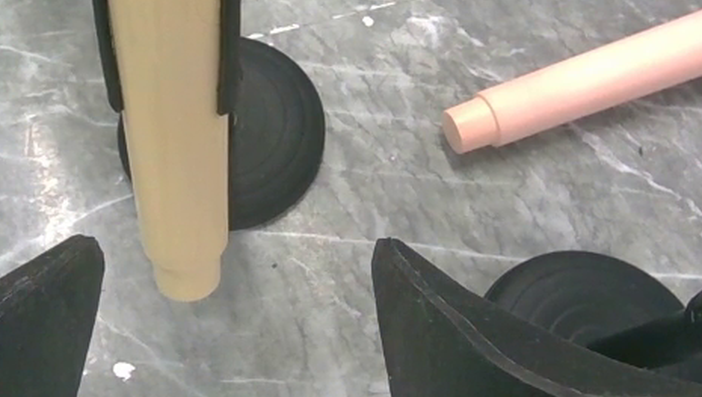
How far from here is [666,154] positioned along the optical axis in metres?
0.386

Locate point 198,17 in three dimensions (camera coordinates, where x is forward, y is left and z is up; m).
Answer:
(0.168, 0.041, 0.048)

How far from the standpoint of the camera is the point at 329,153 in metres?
0.368

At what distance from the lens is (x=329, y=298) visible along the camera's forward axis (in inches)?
13.36

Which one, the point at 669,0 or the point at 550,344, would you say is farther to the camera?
the point at 669,0

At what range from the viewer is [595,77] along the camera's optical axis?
0.363 metres

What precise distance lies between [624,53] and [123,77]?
28.4 centimetres

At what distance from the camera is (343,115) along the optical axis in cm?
37.7

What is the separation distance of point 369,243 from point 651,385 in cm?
27.8

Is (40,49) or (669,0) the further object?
(669,0)

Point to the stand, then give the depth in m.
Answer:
[284, 141], 0.351 m

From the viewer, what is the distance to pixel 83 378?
1.025ft

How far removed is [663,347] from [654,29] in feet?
0.629

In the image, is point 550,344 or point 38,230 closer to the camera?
point 550,344

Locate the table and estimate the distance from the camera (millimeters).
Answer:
[307, 373], 325 millimeters

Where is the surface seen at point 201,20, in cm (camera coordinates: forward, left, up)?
(16.9, 4.0, 4.8)

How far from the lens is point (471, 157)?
374 millimetres

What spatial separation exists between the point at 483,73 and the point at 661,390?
13.34 inches

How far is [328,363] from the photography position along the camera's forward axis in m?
0.328
